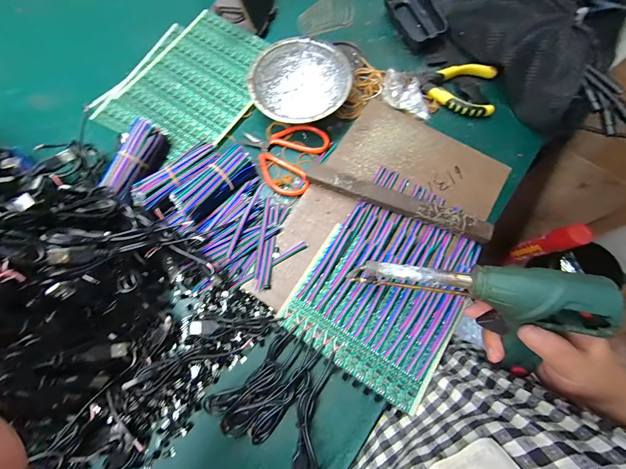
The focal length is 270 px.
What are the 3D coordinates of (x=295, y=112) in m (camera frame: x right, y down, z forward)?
(-0.023, -0.166, 0.364)

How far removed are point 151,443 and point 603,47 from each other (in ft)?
2.045

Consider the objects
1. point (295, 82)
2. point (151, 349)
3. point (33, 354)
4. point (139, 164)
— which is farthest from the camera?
point (295, 82)

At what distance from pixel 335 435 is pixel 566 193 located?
0.964 metres

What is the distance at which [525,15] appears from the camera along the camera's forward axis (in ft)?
1.070

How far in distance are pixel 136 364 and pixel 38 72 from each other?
45.2cm

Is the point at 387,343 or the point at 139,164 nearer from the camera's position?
the point at 387,343

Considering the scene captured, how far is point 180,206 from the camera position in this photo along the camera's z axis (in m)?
0.286

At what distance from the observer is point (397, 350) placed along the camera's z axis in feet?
0.914

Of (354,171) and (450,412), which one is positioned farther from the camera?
(354,171)

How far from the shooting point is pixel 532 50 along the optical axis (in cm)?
32.4

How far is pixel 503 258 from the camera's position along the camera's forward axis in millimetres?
1015

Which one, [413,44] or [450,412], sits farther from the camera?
[413,44]

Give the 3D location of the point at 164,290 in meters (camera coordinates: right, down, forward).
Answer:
(-0.167, 0.063, 0.301)

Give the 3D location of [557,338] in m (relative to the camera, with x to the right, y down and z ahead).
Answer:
(0.187, 0.079, 0.204)

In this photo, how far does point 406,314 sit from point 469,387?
8.0 cm

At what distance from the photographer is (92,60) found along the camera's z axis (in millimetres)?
424

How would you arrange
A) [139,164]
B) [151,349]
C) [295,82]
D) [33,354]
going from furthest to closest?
1. [295,82]
2. [139,164]
3. [151,349]
4. [33,354]

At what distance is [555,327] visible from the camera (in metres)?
0.203

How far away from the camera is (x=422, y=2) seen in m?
0.391

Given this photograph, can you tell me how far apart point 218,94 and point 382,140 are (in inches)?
9.14

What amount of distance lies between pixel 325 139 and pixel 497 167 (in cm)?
22.2

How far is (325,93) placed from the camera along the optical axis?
368 mm
